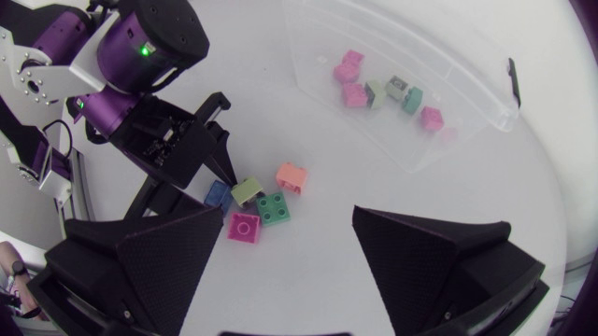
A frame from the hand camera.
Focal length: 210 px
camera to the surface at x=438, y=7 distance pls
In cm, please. Close to 35.7 cm.
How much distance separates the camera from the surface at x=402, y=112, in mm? The camera is 197 mm from the surface at x=402, y=112.
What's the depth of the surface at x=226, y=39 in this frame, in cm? Estimated at 41.5 cm.
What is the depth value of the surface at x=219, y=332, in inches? Estimated at 6.9 in.
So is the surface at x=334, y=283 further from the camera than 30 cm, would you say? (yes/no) No
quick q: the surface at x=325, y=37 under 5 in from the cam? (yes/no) No
